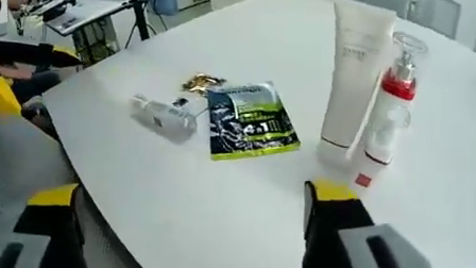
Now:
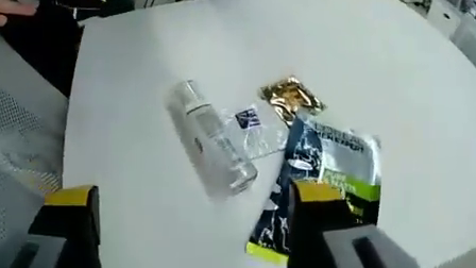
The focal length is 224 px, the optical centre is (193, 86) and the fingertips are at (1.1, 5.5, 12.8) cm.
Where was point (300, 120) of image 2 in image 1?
[212, 91]
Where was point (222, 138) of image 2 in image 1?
[169, 109]
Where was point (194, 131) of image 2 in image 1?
[152, 113]
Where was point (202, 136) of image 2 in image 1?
[158, 114]
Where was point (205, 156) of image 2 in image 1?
[164, 126]
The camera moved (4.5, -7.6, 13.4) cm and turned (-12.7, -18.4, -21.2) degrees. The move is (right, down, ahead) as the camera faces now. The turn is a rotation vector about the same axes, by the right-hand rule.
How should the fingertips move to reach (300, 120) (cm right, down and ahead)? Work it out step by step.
In image 1: (212, 91)
Lens distortion: noticeable, but triangulation still works here
With the camera's turn undone = (212, 91) rotated by (12.7, 18.4, 21.2) degrees = (295, 61)
Shift in y = 61 - 120 = -59 px
Pixels from centre = 61 - 86 = -25 px
Depth = (focal length * move down - pixels from centre * move ahead) / shift = (224 * (-7.6) - (-25) * 13.4) / (-59) = (-1702.4 - (-335)) / (-59) = -1367.4 / (-59) = 23.2 cm
Right of the camera ~ 12.2 cm
Down from the camera ~ 3.9 cm
From the fingertips = (right, down, depth) - fingertips = (12.2, 3.9, 23.2) - (1.1, 5.5, 12.8) = (11.1, -1.6, 10.4) cm
Would closing now pinch that exact spot? no
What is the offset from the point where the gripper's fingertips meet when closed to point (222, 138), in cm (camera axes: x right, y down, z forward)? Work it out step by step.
In image 1: (169, 109)
Lens distortion: small
With the camera's turn undone = (169, 109) rotated by (12.7, 18.4, 21.2) degrees = (243, 63)
Shift in y = 63 - 138 = -75 px
Pixels from centre = 63 - 86 = -23 px
Depth = (focal length * move down - pixels from centre * move ahead) / shift = (224 * (-7.6) - (-23) * 13.4) / (-75) = (-1702.4 - (-308.2)) / (-75) = -1394.2 / (-75) = 18.6 cm
Right of the camera = (x - centre x) * depth / focal length = (222 - 193) * 18.6 / 224 = 2.4 cm
Down from the camera = (y - centre y) * depth / focal length = (138 - 86) * 18.6 / 224 = 4.3 cm
From the fingertips = (right, down, depth) - fingertips = (2.4, 4.3, 18.6) - (1.1, 5.5, 12.8) = (1.3, -1.2, 5.8) cm
Would closing now pinch that exact spot? no
